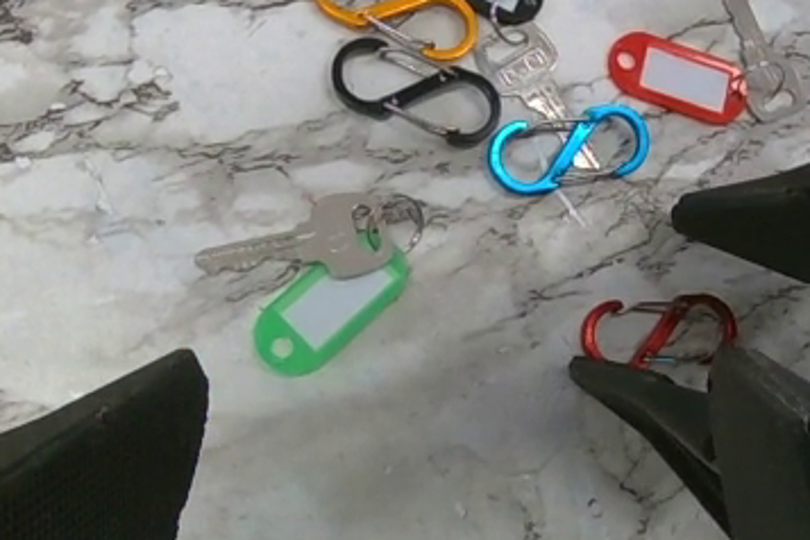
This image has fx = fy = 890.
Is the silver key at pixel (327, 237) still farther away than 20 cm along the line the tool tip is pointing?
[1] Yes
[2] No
2
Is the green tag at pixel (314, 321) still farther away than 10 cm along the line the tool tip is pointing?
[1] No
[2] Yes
1
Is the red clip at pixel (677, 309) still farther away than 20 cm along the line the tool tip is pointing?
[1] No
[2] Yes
1
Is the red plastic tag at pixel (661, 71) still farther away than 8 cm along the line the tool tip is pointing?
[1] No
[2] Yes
2
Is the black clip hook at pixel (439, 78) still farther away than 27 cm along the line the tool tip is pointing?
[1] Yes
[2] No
2
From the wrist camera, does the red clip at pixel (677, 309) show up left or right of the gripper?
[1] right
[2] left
1
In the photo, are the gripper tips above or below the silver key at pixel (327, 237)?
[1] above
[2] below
2
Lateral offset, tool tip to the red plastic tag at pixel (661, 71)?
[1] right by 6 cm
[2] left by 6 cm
1
